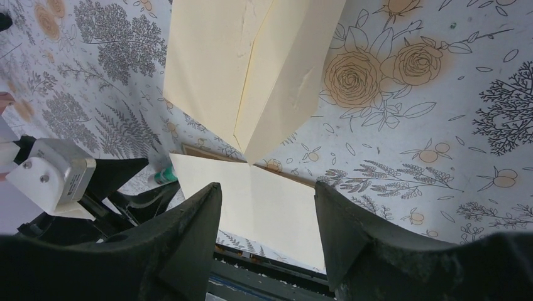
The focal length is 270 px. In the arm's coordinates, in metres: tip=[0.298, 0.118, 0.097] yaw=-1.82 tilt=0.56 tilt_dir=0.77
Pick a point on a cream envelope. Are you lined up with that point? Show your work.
Cream envelope: at (249, 45)
Where the gripper would land: (323, 118)
Error right in the image: about -0.065 m
Error up in the image: about 0.049 m
Image right, in the arm's axes = (cos(yaw), sin(yaw)) = (cos(-1.82), sin(-1.82)) = (-0.247, -0.969)
Image up, in the arm's axes = (-sin(yaw), cos(yaw)) = (0.969, -0.247)
Move = error right * image right + error up * image up = -0.065 * (-0.247, -0.969) + 0.049 * (0.969, -0.247) = (0.064, 0.051) m
Goal = tip + move = (0.298, 0.118) + (0.064, 0.051) = (0.362, 0.169) m
Length of the move = sqrt(0.064^2 + 0.051^2) = 0.082 m
Lined up (within 0.02 m)? 0.082 >= 0.02, so no
